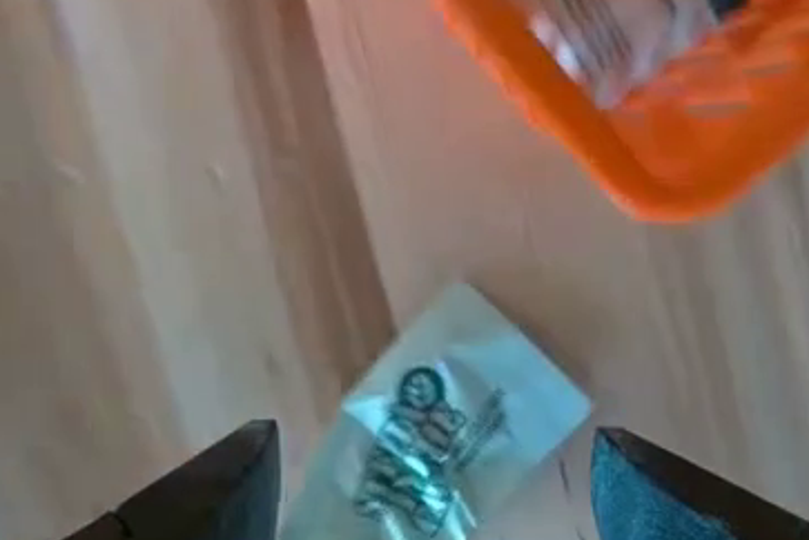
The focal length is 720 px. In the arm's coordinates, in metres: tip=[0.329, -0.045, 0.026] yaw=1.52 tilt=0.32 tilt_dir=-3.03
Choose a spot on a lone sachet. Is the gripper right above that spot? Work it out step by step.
Lone sachet: pixel (422, 478)
Going straight down, the gripper lands at: (444, 437)
Error right in the picture ≈ -0.004 m
Error up in the picture ≈ -0.008 m
Picture right, in the arm's axes = (cos(yaw), sin(yaw)) = (cos(1.52), sin(1.52)) = (0.051, 0.999)
Picture up, in the arm's axes = (-sin(yaw), cos(yaw)) = (-0.999, 0.051)
Move = error right × picture right + error up × picture up = -0.004 × (0.051, 0.999) + (-0.008) × (-0.999, 0.051) = (0.008, -0.004) m
Goal = tip + move = (0.329, -0.045) + (0.008, -0.004) = (0.337, -0.049) m
Distance to move = √(0.008² + (-0.004)²) = 0.009 m
Lined up (within 0.02 m)? 0.009 < 0.02, so yes
